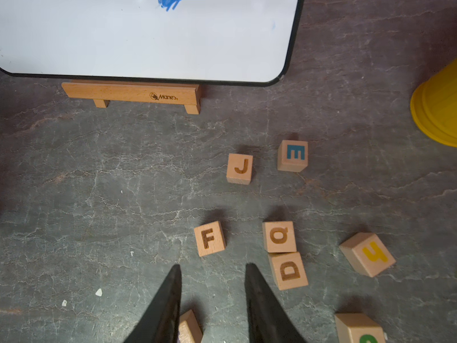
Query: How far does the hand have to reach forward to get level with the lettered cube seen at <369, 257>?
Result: Around 72 millimeters
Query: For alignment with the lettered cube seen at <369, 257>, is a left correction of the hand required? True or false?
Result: False
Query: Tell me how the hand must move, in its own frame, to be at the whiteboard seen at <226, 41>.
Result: 14 millimeters right, then 109 millimeters up, then 176 millimeters forward
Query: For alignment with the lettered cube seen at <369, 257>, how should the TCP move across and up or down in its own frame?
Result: 157 millimeters right, then 72 millimeters down
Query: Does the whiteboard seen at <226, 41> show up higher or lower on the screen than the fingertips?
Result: Higher
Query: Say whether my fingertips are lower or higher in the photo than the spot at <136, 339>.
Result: Higher
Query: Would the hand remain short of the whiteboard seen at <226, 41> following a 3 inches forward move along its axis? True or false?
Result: True
